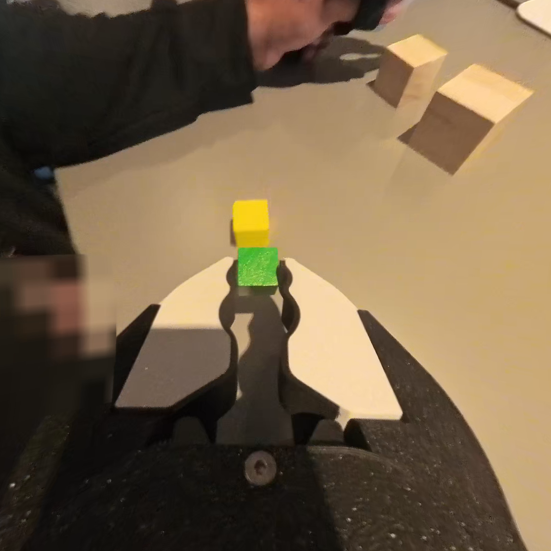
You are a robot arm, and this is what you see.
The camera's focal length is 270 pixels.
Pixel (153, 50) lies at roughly 22cm from the camera.
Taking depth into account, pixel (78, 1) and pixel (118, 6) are 7cm apart.
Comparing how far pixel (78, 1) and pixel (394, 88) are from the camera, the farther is pixel (78, 1).
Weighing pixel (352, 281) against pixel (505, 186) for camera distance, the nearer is pixel (352, 281).
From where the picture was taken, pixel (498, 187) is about 25cm away.
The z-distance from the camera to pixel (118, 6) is 37cm.
